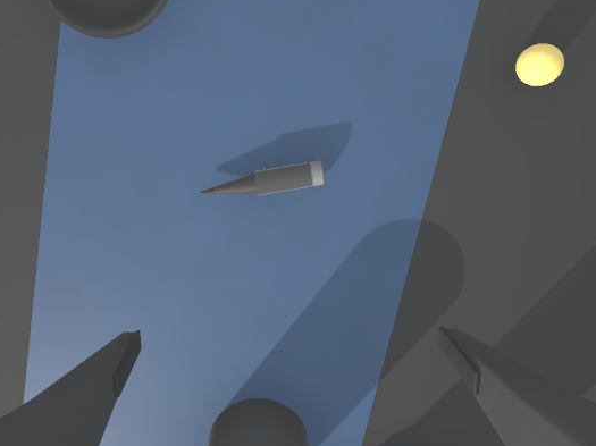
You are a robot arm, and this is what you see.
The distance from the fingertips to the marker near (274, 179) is 16.1 cm.
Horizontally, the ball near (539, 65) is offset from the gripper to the right.
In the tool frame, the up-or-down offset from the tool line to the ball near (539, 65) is 10.3 cm up.
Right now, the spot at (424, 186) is 20.7 cm from the gripper tips.
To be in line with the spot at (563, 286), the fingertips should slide 21.6 cm to the right.
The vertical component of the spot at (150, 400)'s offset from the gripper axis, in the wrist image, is 15.0 cm down.
